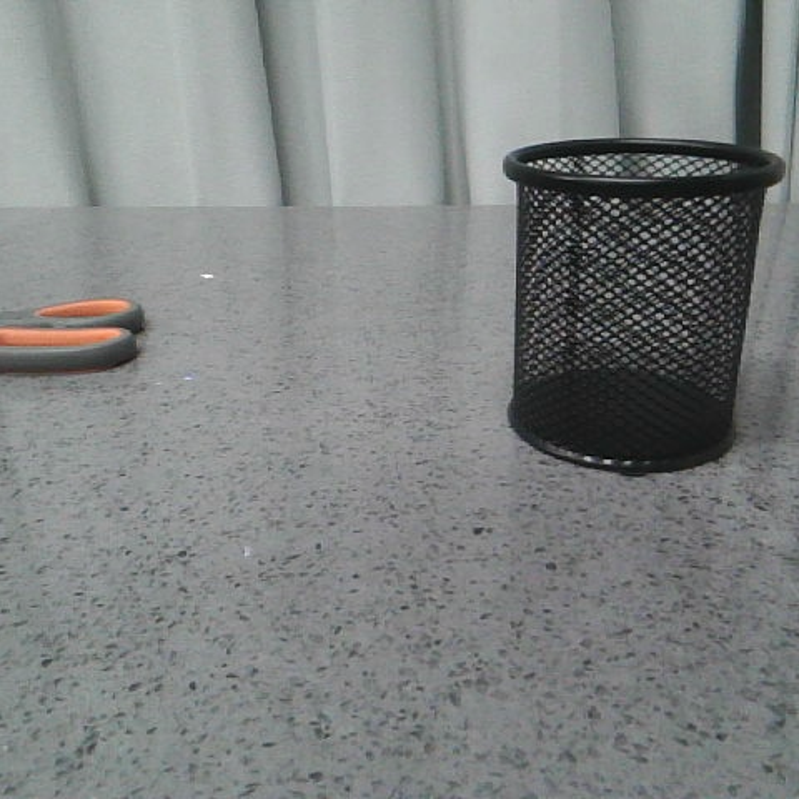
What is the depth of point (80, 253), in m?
0.686
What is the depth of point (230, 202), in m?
0.671
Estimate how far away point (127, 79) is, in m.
0.677
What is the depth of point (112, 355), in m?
0.353
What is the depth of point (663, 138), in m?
0.694
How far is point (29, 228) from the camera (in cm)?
66.0
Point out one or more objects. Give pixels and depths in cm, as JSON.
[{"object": "grey and orange scissors", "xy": [57, 337], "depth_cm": 37.1}, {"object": "grey pleated curtain", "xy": [10, 102], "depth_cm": 63.7}, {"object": "black mesh pen cup", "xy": [635, 293], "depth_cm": 24.9}]
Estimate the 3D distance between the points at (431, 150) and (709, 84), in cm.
23.3
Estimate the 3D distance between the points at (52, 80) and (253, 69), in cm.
15.8
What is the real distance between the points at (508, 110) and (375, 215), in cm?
13.5
